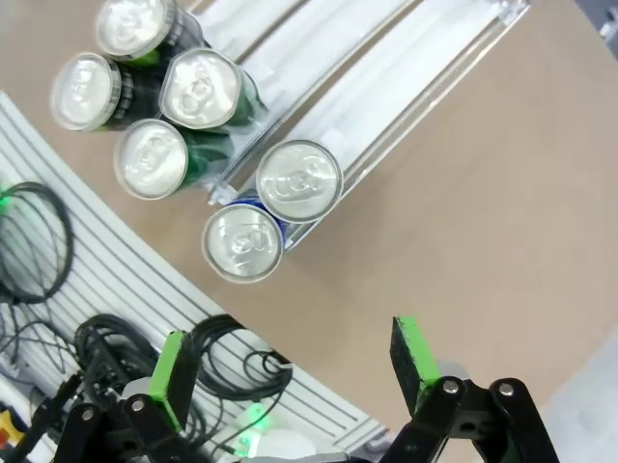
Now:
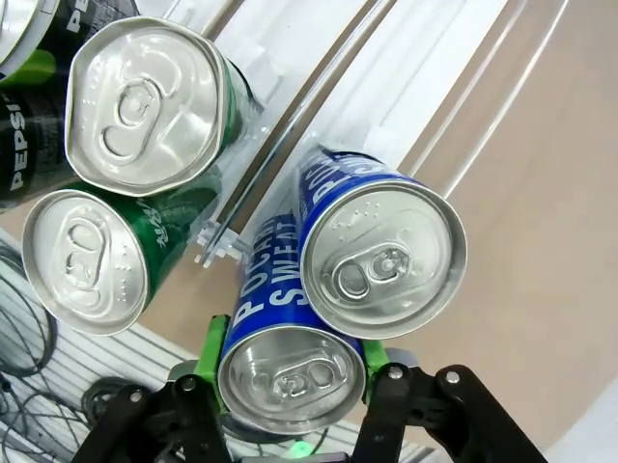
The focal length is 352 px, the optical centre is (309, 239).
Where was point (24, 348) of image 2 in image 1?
[38, 279]
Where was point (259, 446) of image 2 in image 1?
[220, 400]
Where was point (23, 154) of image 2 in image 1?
[128, 101]
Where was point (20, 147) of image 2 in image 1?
[128, 96]
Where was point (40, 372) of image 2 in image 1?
[45, 302]
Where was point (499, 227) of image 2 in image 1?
[430, 221]
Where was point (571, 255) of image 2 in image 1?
[497, 259]
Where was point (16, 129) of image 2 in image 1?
[128, 87]
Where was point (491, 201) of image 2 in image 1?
[424, 200]
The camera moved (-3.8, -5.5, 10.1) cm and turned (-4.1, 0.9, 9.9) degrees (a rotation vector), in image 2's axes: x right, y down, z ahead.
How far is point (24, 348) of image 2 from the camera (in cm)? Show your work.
Same point in image 1: (38, 279)
Lens distortion: too large to triangulate
Depth ~ 42.1 cm
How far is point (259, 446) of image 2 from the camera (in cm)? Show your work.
Same point in image 1: (220, 400)
Lens distortion: too large to triangulate
Depth ~ 50.5 cm
